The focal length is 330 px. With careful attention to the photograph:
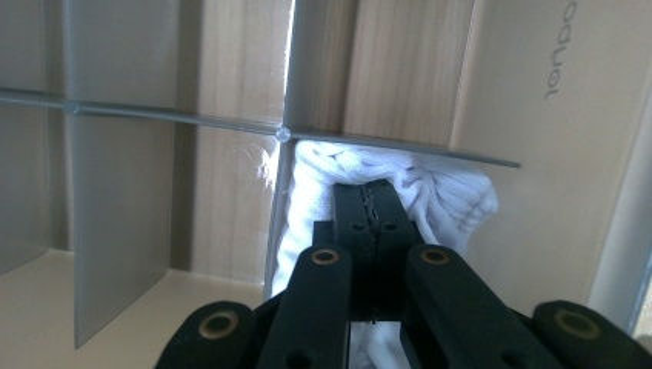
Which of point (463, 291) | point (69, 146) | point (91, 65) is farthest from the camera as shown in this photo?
point (69, 146)

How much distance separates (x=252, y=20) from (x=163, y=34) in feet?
0.11

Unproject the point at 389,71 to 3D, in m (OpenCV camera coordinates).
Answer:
(0.024, -0.042, 0.124)

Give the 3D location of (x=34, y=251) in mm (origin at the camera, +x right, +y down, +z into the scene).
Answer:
(-128, 29, 146)

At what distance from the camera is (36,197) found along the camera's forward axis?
143mm

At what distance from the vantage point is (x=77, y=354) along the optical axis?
101 millimetres

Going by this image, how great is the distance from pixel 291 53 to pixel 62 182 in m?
0.12

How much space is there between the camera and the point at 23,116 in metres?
0.13

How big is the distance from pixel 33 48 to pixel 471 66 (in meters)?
0.17

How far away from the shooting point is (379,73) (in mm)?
125

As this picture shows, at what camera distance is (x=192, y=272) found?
14.9 centimetres

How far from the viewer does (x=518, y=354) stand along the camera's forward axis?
0.156 ft

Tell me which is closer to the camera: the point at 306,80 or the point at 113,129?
the point at 113,129

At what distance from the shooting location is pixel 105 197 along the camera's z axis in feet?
0.34

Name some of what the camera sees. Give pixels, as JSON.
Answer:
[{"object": "white cloth", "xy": [452, 197]}]

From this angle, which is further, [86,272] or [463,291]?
[86,272]

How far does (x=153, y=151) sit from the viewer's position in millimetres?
125

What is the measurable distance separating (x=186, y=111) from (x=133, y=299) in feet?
0.25
